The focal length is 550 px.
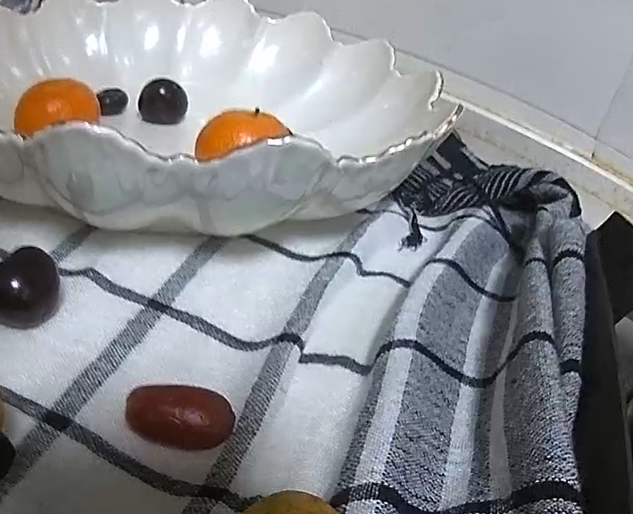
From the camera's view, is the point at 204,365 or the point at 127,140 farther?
the point at 204,365

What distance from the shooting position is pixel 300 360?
0.610 feet

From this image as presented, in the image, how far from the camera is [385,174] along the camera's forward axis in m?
0.213

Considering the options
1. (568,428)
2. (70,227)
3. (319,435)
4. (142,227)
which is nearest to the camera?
(568,428)

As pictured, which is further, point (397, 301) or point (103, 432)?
point (397, 301)

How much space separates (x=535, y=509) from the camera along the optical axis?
4.79 inches

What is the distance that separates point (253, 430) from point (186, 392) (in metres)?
0.023

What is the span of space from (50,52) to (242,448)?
0.966 ft

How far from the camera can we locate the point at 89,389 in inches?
6.28

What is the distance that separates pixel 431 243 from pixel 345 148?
7.9 cm

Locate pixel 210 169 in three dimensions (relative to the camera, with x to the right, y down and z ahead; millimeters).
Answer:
(-33, -28, 170)

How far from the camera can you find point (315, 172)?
7.28 inches

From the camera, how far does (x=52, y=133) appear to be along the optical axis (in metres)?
0.151

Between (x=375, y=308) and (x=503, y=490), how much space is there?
0.104m

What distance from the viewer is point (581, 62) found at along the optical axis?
13.67 inches

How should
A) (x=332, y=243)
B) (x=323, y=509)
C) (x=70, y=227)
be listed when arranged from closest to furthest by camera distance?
(x=323, y=509) < (x=70, y=227) < (x=332, y=243)

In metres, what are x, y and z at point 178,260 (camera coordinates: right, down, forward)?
(-0.057, 0.000, 0.222)

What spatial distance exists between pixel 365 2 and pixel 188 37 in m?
0.129

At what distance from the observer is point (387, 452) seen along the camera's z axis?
0.147 meters

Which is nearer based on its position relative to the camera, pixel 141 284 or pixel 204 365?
pixel 204 365

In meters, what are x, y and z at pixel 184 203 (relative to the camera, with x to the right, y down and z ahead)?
(-0.045, -0.019, 0.187)

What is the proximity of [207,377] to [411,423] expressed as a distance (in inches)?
2.66

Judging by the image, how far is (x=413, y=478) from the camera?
148mm
